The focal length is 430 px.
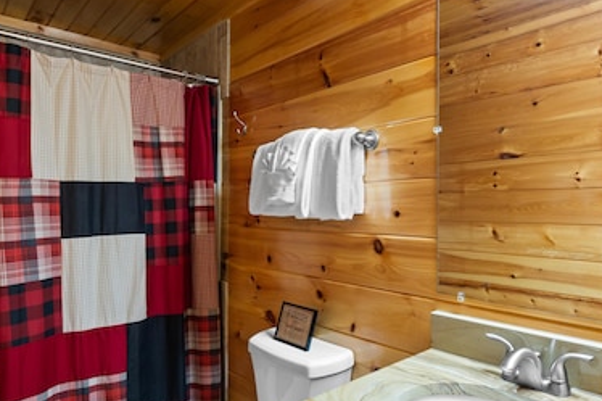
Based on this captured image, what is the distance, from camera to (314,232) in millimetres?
1583

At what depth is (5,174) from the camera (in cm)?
166

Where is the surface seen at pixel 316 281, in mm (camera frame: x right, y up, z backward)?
(64, -294, -1567)

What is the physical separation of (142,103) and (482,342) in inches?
65.1

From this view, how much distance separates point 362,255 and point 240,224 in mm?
781

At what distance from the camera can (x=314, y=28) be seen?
1.61 metres

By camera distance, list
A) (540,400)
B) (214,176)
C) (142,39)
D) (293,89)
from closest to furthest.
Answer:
(540,400), (293,89), (214,176), (142,39)

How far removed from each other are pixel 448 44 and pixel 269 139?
2.87 feet

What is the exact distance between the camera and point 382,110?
4.37ft

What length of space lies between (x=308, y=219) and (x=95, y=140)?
908mm

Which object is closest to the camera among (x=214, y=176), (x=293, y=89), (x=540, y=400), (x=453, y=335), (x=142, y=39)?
(x=540, y=400)

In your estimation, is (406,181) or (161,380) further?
(161,380)

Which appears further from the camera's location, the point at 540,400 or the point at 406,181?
the point at 406,181

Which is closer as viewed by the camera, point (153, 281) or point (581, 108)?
point (581, 108)

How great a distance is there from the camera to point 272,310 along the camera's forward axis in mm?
1775

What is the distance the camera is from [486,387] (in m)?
0.87

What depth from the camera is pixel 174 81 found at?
81.5 inches

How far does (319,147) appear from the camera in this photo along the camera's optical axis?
1.42 metres

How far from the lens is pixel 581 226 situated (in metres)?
0.87

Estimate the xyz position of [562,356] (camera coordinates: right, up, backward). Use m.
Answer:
(0.54, -0.32, -0.82)

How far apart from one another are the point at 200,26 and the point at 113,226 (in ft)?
3.58

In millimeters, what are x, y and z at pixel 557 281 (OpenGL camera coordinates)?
(580, -182, -900)

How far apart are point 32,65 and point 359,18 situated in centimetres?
120
